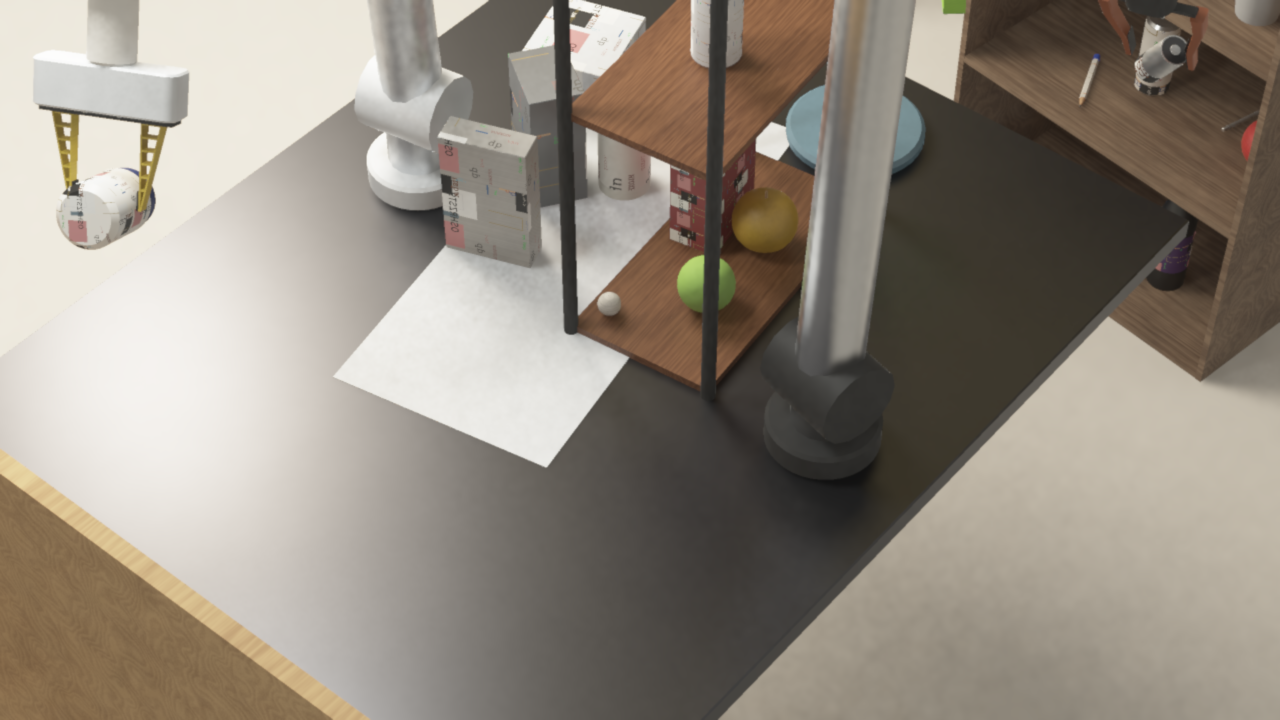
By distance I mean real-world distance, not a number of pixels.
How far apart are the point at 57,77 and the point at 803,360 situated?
78.7cm

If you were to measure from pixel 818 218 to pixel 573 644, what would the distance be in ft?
1.595

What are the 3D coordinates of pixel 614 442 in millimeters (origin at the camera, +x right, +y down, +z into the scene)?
(-27, 88, 2629)

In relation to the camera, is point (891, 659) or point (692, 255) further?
point (891, 659)

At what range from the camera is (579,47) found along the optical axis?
2957 millimetres

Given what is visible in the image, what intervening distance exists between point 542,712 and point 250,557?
0.359 metres

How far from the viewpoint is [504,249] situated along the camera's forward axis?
2797 millimetres

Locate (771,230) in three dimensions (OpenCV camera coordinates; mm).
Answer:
(147, -145, 2761)

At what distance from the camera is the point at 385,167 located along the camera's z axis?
287.1 centimetres

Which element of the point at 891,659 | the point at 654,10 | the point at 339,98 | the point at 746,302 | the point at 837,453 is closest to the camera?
the point at 837,453

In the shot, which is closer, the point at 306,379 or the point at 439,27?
the point at 306,379

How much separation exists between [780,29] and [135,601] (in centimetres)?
90.1

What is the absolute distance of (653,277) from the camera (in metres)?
2.782

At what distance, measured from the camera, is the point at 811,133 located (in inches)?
115.52

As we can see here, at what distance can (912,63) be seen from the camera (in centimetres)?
427.6

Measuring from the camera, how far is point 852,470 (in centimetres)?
258.8

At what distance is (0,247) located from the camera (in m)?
3.969
